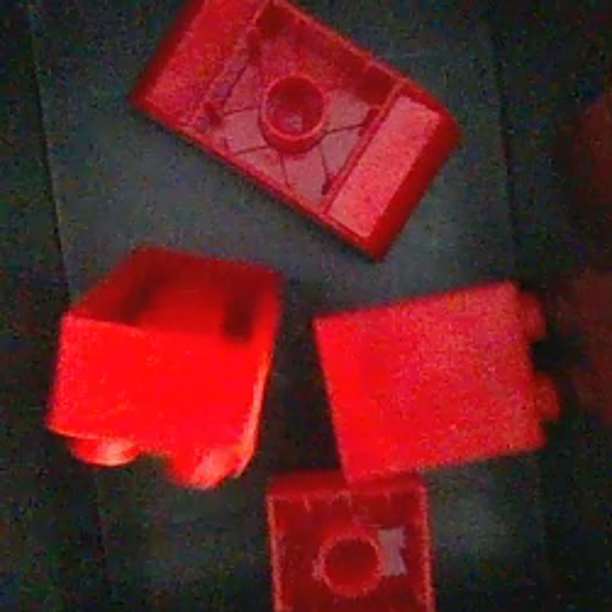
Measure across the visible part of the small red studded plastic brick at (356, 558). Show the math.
Actual size: about 3.1 cm
Opposite edges: (274, 563), (429, 554)
Size in the image = sqrt((429 - 274)^2 + (563 - 554)^2) = 155 px
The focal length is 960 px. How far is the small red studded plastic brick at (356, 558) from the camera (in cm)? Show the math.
Distance from the camera = focal length * actual size / size in the image = 960 * 3.1 / 155 = 19.2 cm
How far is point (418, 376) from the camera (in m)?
0.179
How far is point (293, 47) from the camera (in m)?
0.188
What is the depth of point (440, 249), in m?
0.209
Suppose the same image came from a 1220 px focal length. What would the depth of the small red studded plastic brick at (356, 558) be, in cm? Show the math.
Distance from the camera = focal length * actual size / size in the image = 1220 * 3.1 / 155 = 24.4 cm
